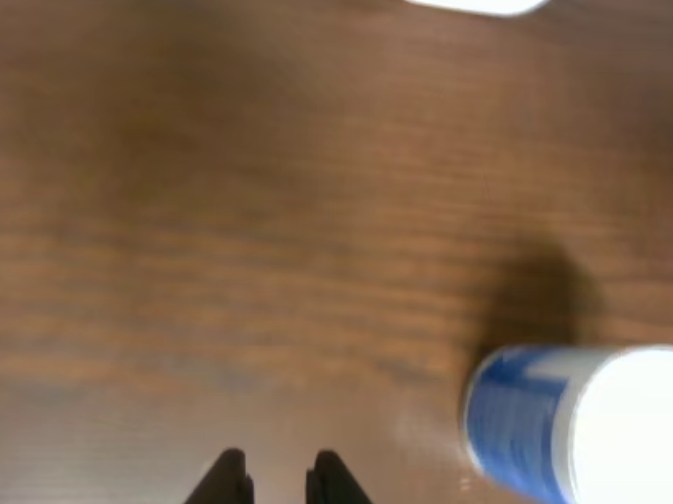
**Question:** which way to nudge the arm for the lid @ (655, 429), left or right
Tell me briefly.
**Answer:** Relative to my fingers, the lid @ (655, 429) is on my right.

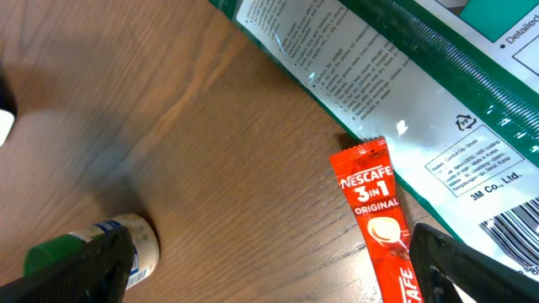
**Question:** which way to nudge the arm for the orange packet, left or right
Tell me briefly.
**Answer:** Relative to my fingers, the orange packet is on my right.

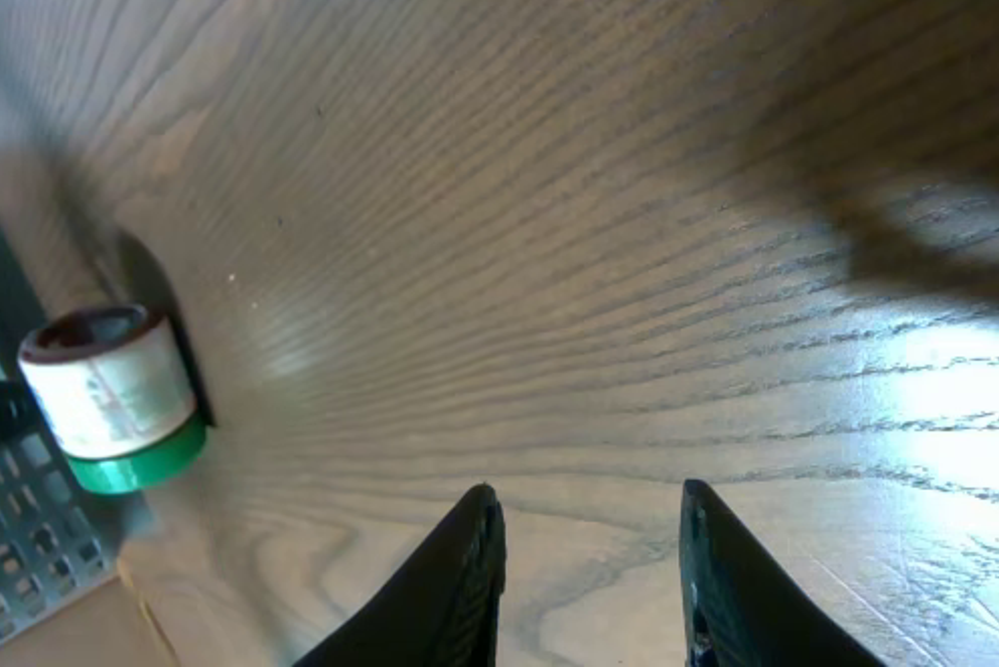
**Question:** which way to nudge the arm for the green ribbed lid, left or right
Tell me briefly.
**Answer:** Relative to my fingers, the green ribbed lid is on my left.

